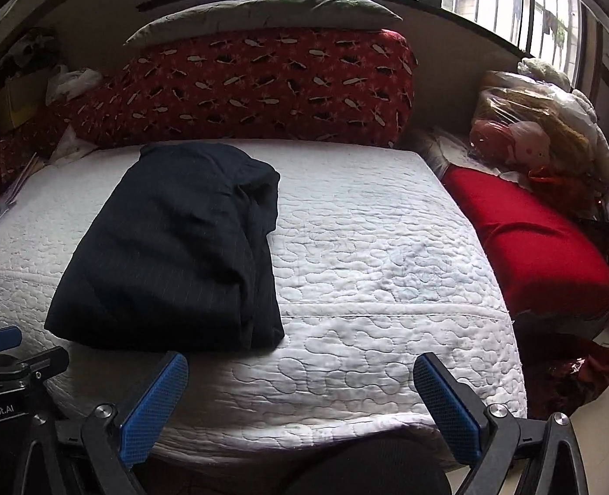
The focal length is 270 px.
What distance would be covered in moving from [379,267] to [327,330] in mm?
96

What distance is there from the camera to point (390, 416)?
0.180 m

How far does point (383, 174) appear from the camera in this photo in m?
0.452

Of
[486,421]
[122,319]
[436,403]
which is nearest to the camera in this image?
[486,421]

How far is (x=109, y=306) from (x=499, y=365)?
0.362m

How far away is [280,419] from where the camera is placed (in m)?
0.186

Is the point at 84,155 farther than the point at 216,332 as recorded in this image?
Yes

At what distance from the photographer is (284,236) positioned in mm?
311

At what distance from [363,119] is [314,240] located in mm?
459

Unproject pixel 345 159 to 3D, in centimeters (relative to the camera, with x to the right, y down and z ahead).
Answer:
(8.0, -16.9, 49.5)

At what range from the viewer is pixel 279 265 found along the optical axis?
0.910 feet

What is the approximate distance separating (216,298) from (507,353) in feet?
0.984

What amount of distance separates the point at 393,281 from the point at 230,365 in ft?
0.579

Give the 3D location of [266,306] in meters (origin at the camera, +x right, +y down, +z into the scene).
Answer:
(-0.031, 0.048, 0.214)

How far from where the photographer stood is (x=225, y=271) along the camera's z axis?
7.38 inches

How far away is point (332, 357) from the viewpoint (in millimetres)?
208

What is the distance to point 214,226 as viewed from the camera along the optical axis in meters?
0.211

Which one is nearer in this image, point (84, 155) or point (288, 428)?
point (288, 428)

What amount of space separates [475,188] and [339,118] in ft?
1.207

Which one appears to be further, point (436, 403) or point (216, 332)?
point (216, 332)

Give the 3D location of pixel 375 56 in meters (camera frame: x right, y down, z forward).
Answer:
(0.170, -0.462, 0.510)

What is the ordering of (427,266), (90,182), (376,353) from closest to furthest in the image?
(376,353) → (427,266) → (90,182)

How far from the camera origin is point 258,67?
53.1 cm
